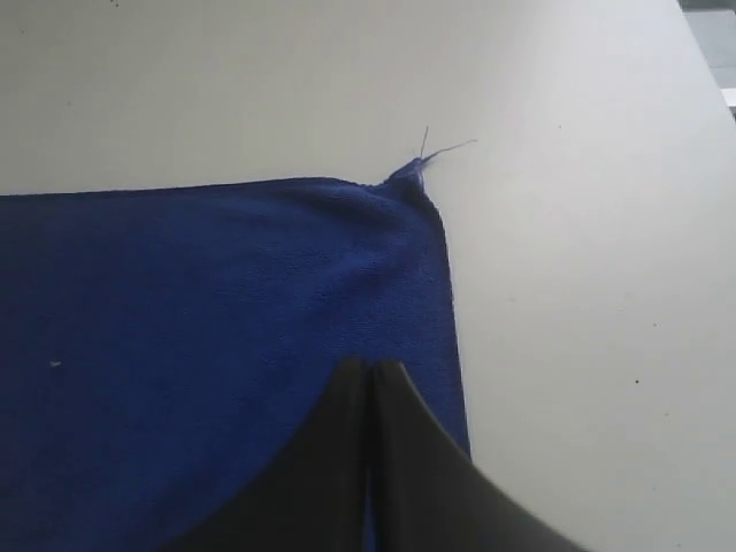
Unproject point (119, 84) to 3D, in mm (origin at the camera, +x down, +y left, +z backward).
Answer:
(-108, 161, -371)

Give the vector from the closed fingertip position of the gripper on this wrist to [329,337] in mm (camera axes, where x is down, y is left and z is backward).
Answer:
(13, 19, -171)

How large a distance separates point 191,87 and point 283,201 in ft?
0.358

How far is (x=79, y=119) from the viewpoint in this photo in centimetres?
35.7

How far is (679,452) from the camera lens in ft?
0.879

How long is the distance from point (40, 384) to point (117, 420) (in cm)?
4.4

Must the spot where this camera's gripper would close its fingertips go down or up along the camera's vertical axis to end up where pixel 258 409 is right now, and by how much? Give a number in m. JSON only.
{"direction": "down", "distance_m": 0.045}

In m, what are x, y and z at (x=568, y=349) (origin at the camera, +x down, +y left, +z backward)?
(0.050, -0.103, -0.291)

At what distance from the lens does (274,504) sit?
67 mm

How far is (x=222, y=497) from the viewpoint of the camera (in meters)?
0.258

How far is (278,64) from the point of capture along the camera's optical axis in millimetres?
381

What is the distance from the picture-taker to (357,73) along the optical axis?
379 millimetres

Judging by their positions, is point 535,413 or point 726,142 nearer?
point 535,413

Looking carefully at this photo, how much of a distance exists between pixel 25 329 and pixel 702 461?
1.102 feet

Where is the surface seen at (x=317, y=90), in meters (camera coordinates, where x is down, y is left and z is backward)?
(-0.105, 0.032, -0.371)

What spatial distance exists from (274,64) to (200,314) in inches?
7.12

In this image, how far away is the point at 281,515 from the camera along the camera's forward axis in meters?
0.065

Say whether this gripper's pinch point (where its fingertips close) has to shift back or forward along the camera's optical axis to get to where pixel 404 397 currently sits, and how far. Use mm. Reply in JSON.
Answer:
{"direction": "back", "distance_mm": 23}

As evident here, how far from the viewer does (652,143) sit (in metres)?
0.354

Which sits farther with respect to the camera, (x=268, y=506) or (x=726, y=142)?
(x=726, y=142)

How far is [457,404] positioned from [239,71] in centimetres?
25.3

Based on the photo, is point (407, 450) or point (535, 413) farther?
point (535, 413)

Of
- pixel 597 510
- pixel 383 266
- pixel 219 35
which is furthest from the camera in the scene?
pixel 219 35

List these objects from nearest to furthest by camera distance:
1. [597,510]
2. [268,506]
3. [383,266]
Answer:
[268,506]
[597,510]
[383,266]

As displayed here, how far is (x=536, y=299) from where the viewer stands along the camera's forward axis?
0.304 m

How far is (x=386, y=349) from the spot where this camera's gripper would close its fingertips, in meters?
0.170

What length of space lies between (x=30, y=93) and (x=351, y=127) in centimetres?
20.7
